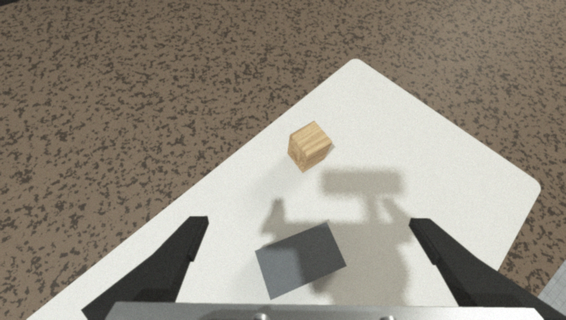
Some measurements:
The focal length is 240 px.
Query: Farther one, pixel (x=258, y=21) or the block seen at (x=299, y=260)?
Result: pixel (x=258, y=21)
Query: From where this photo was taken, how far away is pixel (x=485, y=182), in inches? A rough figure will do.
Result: ~11 inches
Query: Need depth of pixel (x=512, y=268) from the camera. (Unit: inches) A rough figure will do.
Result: ~10 inches
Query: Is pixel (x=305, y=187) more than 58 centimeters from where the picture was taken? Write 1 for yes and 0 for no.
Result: 0
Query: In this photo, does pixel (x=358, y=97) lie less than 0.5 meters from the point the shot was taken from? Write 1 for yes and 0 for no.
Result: 1
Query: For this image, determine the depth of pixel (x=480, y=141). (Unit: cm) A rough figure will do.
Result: ~31 centimeters
